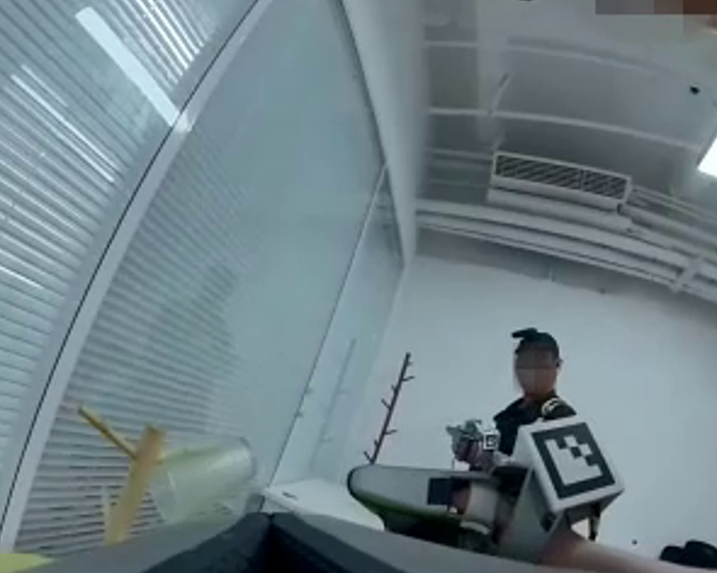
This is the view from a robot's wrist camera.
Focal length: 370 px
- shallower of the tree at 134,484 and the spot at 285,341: The tree at 134,484.
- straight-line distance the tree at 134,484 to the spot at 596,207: 2.81m.
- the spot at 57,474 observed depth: 0.45m.
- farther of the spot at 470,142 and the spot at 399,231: The spot at 470,142.
